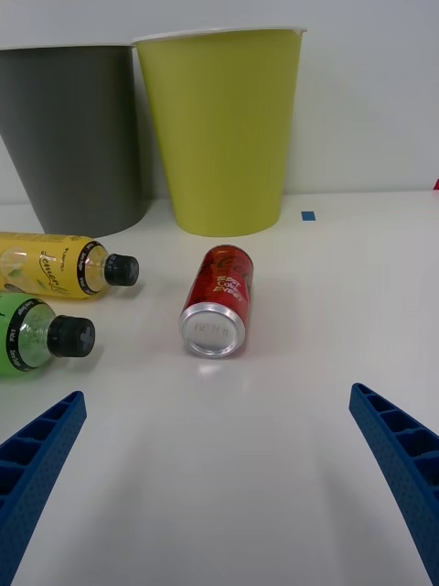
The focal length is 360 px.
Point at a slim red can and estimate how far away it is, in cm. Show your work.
Location: (217, 298)
Edges: (188, 297), (250, 305)
Apparent span = sqrt((250 - 188)^2 + (305 - 297)^2) = 63 px
Real span ≈ 5.0 cm
Distance from the camera = focal length * real span / apparent span = 360 * 5.0 / 63 = 28.6 cm
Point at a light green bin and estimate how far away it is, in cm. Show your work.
Location: (225, 127)
Edges: (218, 31), (228, 236)
Apparent span = sqrt((228 - 218)^2 + (236 - 31)^2) = 205 px
Real span ≈ 22.7 cm
Distance from the camera = focal length * real span / apparent span = 360 * 22.7 / 205 = 39.9 cm
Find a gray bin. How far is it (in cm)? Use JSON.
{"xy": [77, 137], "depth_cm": 43.1}
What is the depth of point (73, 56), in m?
0.377
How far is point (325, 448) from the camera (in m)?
0.219
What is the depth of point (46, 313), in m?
0.275
